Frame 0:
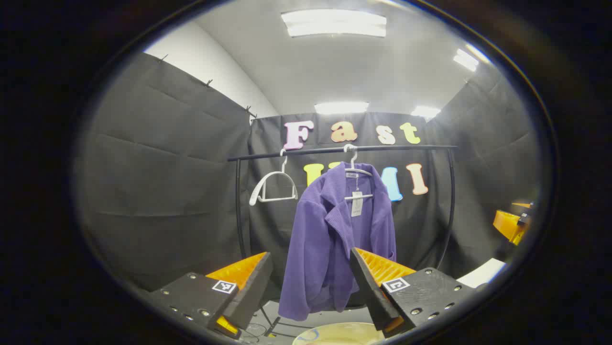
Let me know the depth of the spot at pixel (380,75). About 1.71 metres.
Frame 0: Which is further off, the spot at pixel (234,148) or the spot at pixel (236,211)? The more distant is the spot at pixel (234,148).
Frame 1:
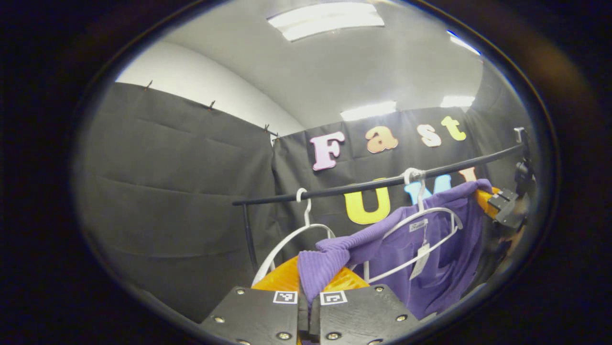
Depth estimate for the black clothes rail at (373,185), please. Depth: 0.28 metres.
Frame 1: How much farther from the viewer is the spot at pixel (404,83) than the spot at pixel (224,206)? 0.80 metres farther.
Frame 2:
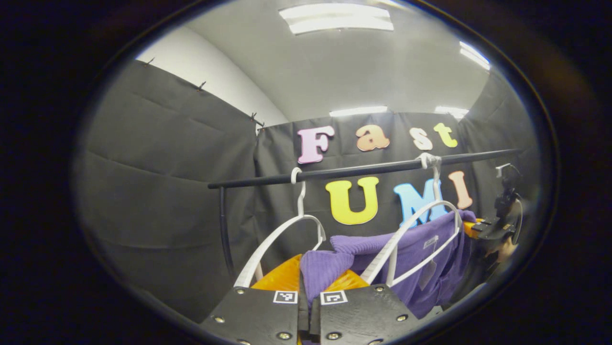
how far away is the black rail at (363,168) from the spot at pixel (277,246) approx 0.88 metres
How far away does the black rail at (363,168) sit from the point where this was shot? 0.24 metres or so.
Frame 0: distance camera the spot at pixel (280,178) 1.27 metres or so.
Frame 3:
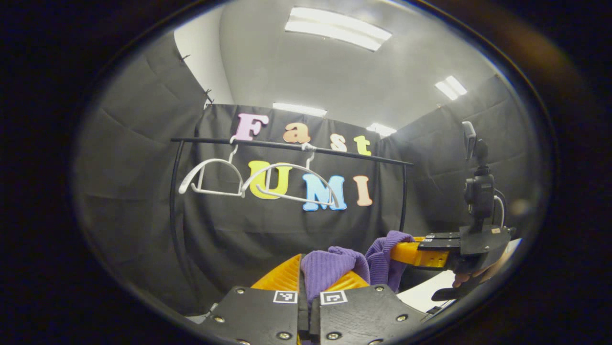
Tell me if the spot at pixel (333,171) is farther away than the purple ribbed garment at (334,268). yes
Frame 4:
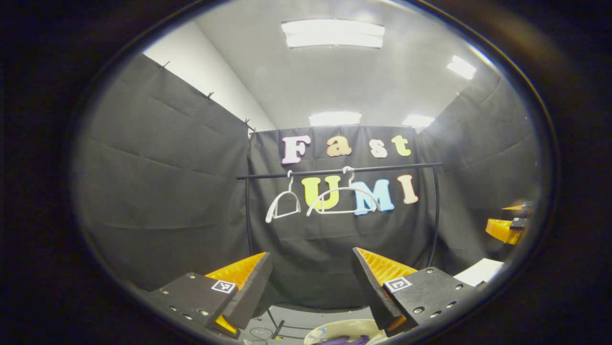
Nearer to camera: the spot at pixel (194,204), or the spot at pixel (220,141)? The spot at pixel (194,204) is nearer the lens.
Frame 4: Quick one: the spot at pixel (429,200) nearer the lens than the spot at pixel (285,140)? yes
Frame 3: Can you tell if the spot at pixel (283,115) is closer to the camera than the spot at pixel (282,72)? yes
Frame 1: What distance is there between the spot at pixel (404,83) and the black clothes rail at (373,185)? About 2.56 metres apart.
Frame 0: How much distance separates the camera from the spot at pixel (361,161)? Its depth is about 1.17 metres.
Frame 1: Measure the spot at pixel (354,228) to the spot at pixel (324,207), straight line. Around 0.26 metres, point to point.
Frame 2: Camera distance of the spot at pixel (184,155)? Somewhere near 0.62 metres.
